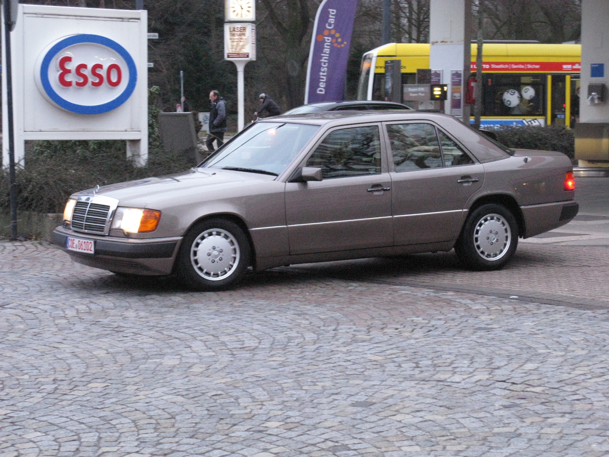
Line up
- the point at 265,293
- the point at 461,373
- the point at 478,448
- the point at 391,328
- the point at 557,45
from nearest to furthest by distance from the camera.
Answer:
the point at 478,448 < the point at 461,373 < the point at 391,328 < the point at 265,293 < the point at 557,45

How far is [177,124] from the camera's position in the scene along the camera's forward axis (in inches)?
590

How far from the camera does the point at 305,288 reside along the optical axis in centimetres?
790

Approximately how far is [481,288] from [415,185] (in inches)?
45.9

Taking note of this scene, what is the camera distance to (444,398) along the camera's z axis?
470 centimetres

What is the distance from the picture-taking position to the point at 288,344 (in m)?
5.85

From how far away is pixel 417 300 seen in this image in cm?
727

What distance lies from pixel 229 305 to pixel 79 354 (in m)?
1.68

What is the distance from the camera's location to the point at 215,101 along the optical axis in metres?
21.2

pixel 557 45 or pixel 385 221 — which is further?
pixel 557 45

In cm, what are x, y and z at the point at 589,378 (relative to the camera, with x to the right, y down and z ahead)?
(162, 85, 503)

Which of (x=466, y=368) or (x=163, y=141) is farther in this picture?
(x=163, y=141)

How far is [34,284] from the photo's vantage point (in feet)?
26.3

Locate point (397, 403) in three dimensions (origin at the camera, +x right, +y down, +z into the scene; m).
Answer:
(0.48, 0.91, 4.61)

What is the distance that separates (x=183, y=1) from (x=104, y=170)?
102ft

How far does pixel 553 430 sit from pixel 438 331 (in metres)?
2.01

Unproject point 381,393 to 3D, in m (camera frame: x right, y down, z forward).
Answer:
(0.42, 0.89, 4.77)

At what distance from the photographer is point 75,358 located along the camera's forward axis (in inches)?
219

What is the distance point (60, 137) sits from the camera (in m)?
12.4

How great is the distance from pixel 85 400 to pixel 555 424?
2.41 meters

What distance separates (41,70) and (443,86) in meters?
9.49

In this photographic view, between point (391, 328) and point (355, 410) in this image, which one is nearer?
point (355, 410)

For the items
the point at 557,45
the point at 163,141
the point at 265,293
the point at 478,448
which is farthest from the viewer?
the point at 557,45
